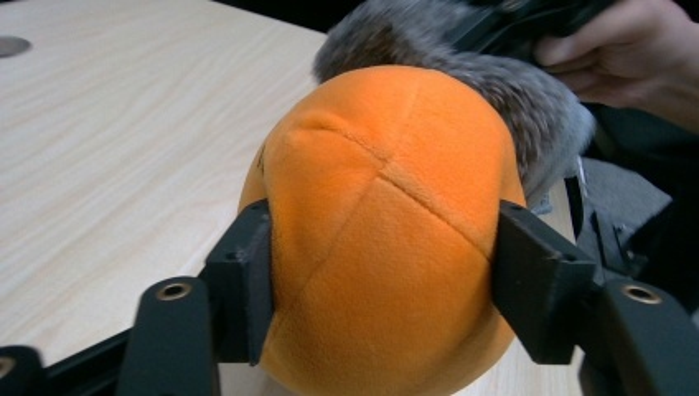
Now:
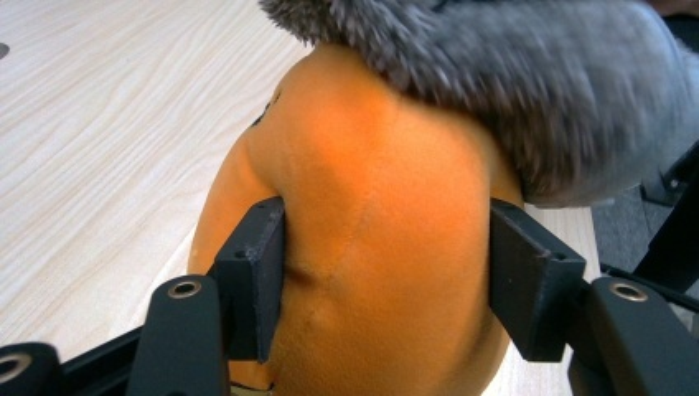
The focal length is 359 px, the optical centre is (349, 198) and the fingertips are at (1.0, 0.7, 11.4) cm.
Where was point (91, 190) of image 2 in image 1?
[107, 189]
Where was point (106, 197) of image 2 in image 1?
[123, 197]
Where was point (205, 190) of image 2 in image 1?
[222, 202]
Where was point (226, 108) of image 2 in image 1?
[246, 128]
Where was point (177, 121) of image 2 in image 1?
[198, 134]
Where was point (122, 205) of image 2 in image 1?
[139, 206]
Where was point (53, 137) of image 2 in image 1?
[71, 134]
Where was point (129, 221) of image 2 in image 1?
[145, 223]
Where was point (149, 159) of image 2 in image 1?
[168, 165]
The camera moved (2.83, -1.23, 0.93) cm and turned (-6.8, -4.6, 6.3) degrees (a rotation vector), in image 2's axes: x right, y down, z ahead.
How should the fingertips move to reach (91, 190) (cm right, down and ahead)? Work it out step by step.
Same point in image 1: (107, 189)
Lens distortion: small
With the camera's turn undone = (107, 189) rotated by (6.8, 4.6, -6.3) degrees = (144, 172)
Parallax in x = 144 - 91 = 53 px
Pixels from centre = 144 - 349 = -205 px
Depth = (focal length * move right - pixels from centre * move ahead) / parallax = (359 * 2.83 - (-205) * 0.93) / 53 = (1015.97 - (-190.65)) / 53 = 1206.62 / 53 = 22.8 cm
Right of the camera ≈ -16.6 cm
Down from the camera ≈ -0.5 cm
From the fingertips = (right, down, depth) - fingertips = (-16.6, -0.5, 22.8) - (1.0, 0.7, 11.4) = (-17.6, -1.2, 11.4) cm
Would the fingertips close on that exact spot? no
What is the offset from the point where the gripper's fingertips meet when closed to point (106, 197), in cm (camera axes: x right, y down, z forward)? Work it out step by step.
Same point in image 1: (123, 197)
Lens distortion: small
With the camera's turn undone = (123, 197) rotated by (6.8, 4.6, -6.3) degrees = (160, 178)
Parallax in x = 160 - 106 = 54 px
Pixels from centre = 160 - 349 = -189 px
Depth = (focal length * move right - pixels from centre * move ahead) / parallax = (359 * 2.83 - (-189) * 0.93) / 54 = (1015.97 - (-175.77)) / 54 = 1191.74 / 54 = 22.1 cm
Right of the camera ≈ -15.1 cm
Down from the camera ≈ -0.1 cm
From the fingertips = (right, down, depth) - fingertips = (-15.1, -0.1, 22.1) - (1.0, 0.7, 11.4) = (-16.1, -0.8, 10.7) cm
Would the fingertips close on that exact spot? no
